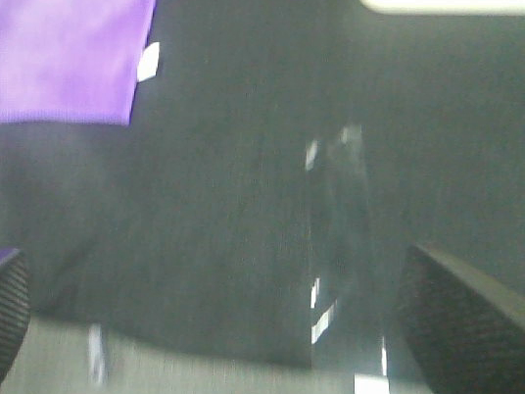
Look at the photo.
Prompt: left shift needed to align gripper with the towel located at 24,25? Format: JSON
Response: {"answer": true}

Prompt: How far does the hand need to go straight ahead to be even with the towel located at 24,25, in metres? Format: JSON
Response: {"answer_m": 0.389}

